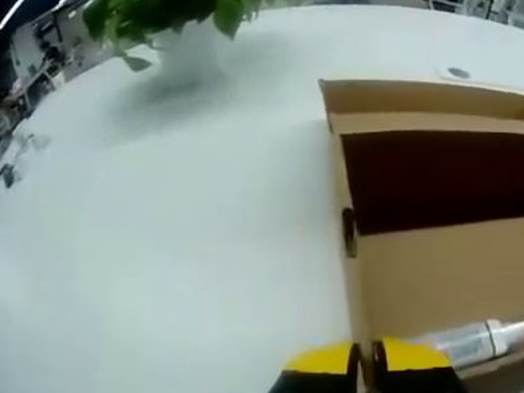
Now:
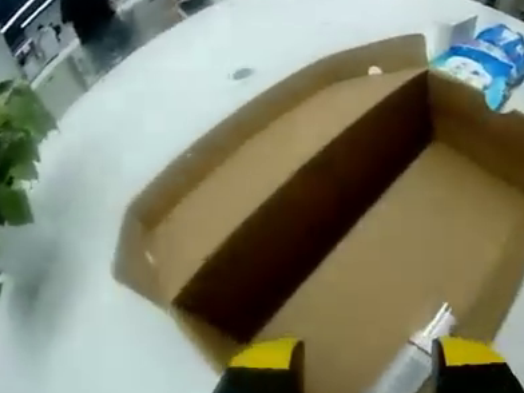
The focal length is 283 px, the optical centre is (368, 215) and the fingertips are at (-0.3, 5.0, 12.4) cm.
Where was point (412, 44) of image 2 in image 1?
out of view
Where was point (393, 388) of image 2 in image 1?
[452, 349]
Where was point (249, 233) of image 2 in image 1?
[413, 144]
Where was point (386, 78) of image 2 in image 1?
out of view
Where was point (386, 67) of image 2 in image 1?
out of view
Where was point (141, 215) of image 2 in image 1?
[330, 95]
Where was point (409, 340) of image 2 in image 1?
[486, 323]
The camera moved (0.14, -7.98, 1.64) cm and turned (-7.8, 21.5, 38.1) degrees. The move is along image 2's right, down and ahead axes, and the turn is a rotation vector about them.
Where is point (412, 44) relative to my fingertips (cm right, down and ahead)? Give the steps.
In image 1: out of view, so can't triangulate
Depth by eye ≈ 24.5 cm
Right of the camera ≈ 4.4 cm
Down from the camera ≈ -17.2 cm
From the fingertips = (right, down, depth) − fingertips = (4.4, -17.2, 24.5) − (-0.3, 5.0, 12.4) = (4.7, -22.2, 12.1) cm
Would closing now pinch that exact spot? no
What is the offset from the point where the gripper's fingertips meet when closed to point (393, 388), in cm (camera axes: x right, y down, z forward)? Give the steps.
In image 1: (452, 349)
Lens distortion: too large to triangulate
Depth by eye ≈ 16.4 cm
Right of the camera ≈ 1.7 cm
Down from the camera ≈ 11.6 cm
From the fingertips = (right, down, depth) − fingertips = (1.7, 11.6, 16.4) − (-0.3, 5.0, 12.4) = (2.0, 6.6, 4.0) cm
Would closing now pinch that exact spot? no
